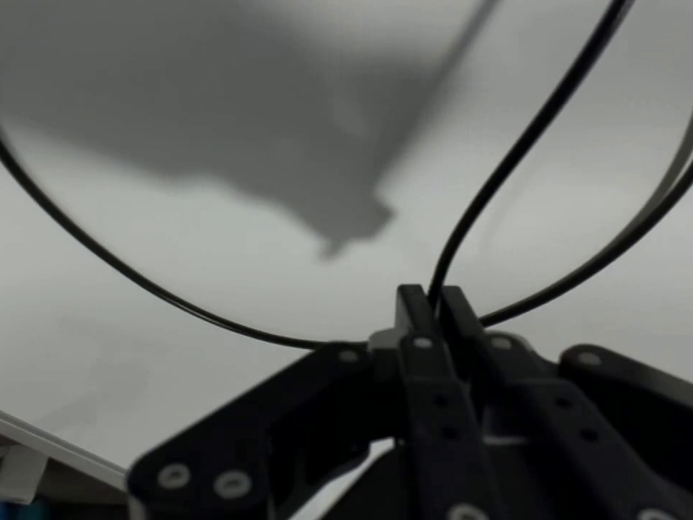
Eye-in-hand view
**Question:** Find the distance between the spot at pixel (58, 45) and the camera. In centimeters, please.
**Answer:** 14.2

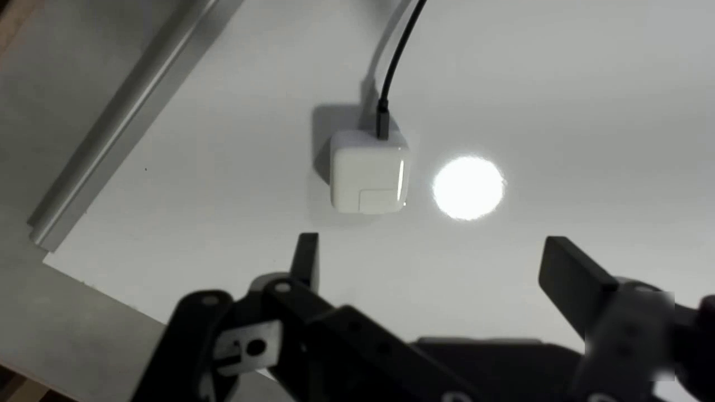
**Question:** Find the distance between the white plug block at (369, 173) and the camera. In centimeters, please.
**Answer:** 23.7

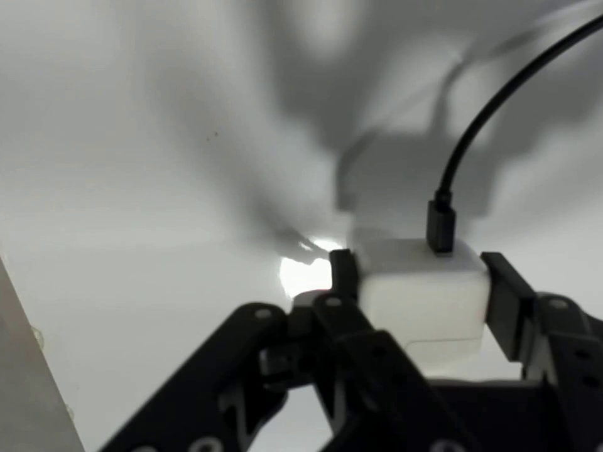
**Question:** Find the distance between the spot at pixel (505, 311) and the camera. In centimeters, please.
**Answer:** 14.0

